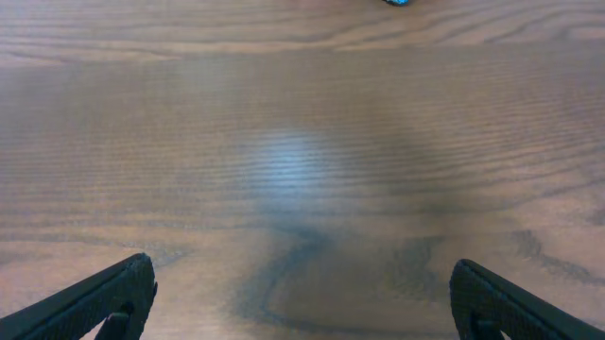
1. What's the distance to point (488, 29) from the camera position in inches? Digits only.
11.6
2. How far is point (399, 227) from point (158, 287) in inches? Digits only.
6.0
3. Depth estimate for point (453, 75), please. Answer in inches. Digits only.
10.4
